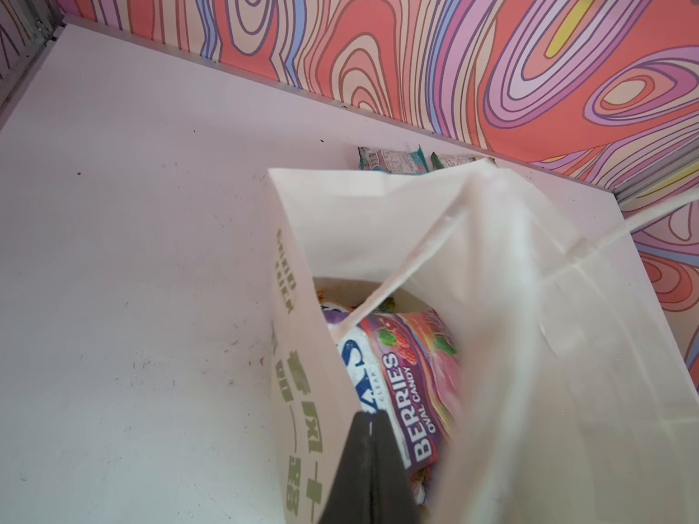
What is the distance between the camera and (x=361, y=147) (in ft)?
1.701

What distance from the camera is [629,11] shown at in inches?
17.40

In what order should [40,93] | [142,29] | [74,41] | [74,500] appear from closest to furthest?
[74,500], [40,93], [74,41], [142,29]

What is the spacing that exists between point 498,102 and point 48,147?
0.686 m

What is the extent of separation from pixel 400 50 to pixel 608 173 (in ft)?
2.046

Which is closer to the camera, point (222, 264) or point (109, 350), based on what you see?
point (109, 350)

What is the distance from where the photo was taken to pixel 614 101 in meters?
0.568

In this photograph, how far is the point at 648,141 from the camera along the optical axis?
644 mm

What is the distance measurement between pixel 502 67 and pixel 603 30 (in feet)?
0.499

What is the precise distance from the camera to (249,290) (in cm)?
36.7

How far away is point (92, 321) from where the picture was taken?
0.310 meters

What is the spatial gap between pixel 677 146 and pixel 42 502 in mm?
1147

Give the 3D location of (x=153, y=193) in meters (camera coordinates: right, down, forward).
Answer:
(-0.236, -0.078, 0.377)

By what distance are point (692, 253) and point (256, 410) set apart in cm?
92.2

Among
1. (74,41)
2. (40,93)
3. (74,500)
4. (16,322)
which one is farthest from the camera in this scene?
(74,41)

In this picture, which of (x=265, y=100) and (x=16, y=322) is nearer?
(x=16, y=322)

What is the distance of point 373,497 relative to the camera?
0.066 meters

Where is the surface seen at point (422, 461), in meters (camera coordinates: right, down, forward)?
(0.039, 0.099, 0.160)

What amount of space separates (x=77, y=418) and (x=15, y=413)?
0.044 metres

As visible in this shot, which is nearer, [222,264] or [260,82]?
[222,264]

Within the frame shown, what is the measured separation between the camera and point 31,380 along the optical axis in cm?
28.0

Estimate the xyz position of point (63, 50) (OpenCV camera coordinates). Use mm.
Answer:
(-374, -260, 414)

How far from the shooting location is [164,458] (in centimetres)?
28.6
